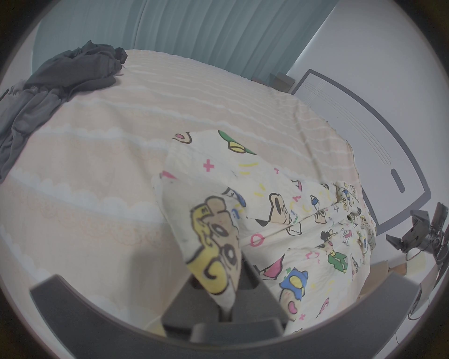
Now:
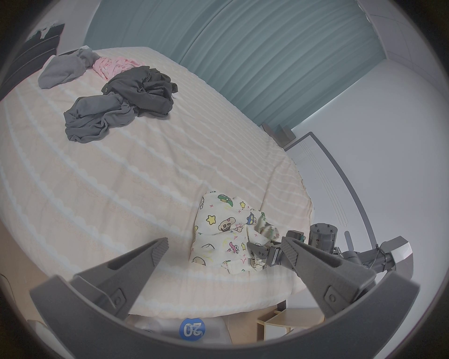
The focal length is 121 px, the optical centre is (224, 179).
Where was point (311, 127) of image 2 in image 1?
[308, 64]
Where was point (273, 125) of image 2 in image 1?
[264, 76]
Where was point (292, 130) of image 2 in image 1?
[288, 74]
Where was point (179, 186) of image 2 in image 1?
[147, 182]
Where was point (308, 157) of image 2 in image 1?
[319, 97]
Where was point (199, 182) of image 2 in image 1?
[201, 155]
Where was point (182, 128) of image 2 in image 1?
[143, 86]
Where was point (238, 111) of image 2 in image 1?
[220, 69]
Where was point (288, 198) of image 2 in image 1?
[328, 146]
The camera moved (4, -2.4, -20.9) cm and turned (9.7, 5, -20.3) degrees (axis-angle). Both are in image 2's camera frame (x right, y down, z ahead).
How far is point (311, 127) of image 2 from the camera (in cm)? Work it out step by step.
Same point in image 1: (308, 64)
Lens distortion: too large to triangulate
Estimated depth ≈ 127.7 cm
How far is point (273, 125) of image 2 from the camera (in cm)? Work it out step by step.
Same point in image 1: (264, 76)
Lens distortion: too large to triangulate
Estimated depth ≈ 161.3 cm
